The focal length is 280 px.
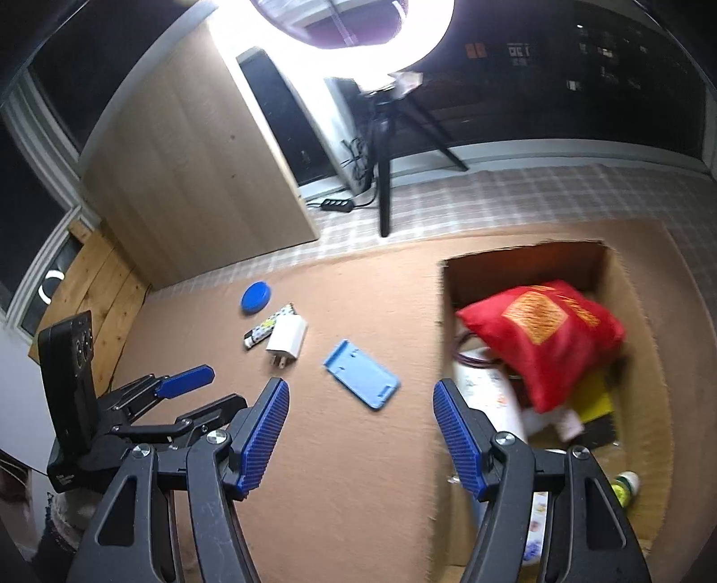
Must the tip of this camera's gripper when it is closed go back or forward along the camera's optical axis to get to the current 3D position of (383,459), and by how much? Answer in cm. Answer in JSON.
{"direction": "forward", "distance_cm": 8.5}

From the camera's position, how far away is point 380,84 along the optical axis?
0.795 feet

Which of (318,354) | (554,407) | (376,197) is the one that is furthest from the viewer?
(376,197)

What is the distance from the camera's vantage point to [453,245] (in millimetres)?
310

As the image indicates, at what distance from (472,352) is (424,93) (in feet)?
1.308

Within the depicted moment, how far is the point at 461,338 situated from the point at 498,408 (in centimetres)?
7.9

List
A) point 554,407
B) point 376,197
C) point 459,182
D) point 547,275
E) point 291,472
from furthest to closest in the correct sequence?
1. point 376,197
2. point 459,182
3. point 291,472
4. point 547,275
5. point 554,407

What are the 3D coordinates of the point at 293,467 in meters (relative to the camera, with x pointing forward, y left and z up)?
(0.237, 0.065, -0.156)

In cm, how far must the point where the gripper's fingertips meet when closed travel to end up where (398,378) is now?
12.9

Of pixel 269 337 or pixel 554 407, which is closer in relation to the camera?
pixel 554 407

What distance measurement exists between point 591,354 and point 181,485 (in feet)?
0.760

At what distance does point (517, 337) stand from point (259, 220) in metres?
0.404

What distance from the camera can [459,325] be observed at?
249mm

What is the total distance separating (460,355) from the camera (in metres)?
0.215

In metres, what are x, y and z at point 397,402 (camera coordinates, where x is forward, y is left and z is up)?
(0.238, -0.035, -0.082)

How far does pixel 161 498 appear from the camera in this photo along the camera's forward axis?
51 millimetres

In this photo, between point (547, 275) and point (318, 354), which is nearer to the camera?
point (547, 275)

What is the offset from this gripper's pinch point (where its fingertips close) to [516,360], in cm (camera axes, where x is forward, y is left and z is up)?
(3.2, -10.4, 0.3)

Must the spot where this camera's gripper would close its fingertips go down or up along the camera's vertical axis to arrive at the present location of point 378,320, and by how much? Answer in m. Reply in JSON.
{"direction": "up", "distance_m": 0.026}

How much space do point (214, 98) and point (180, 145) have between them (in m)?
0.109

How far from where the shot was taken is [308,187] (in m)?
0.505

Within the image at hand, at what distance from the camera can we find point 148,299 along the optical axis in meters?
0.632

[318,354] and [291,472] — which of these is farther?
[318,354]

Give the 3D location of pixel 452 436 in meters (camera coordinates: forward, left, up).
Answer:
(0.087, -0.033, -0.044)

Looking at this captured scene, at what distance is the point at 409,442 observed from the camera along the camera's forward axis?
0.702 ft

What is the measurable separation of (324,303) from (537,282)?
241 millimetres

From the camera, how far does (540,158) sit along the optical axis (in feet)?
1.118
